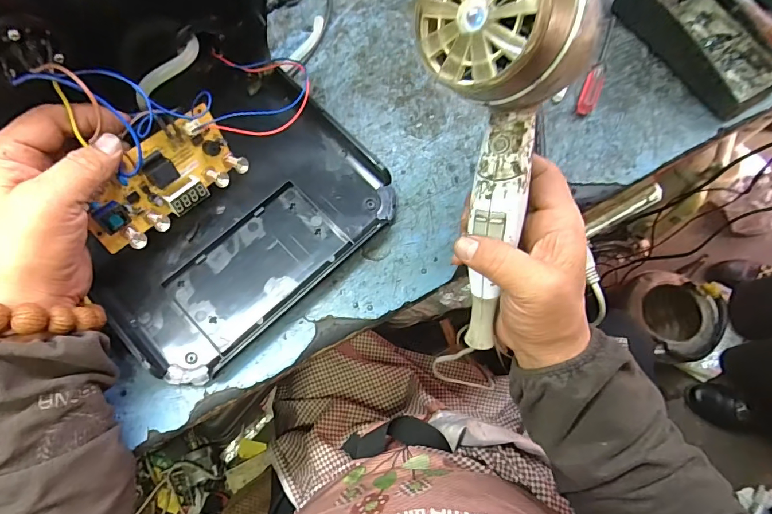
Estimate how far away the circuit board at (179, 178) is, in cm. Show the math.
Opposite edges: (91, 232), (222, 135)
True size parallel to the image plane ≈ 12.6 cm
Size in the image = √((222 − 91)² + (232 − 135)²) = 163 px
Focal length ≈ 430 px
Distance from the camera = focal length × true size / size in the image = 430 × 12.6 / 163 = 33.2 cm
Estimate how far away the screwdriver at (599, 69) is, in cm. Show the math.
Opposite edges: (614, 18), (578, 117)
True size parallel to the image plane ≈ 10.2 cm
Size in the image = √((614 − 578)² + (117 − 18)²) = 105 px
Distance from the camera = focal length × true size / size in the image = 430 × 10.2 / 105 = 41.8 cm
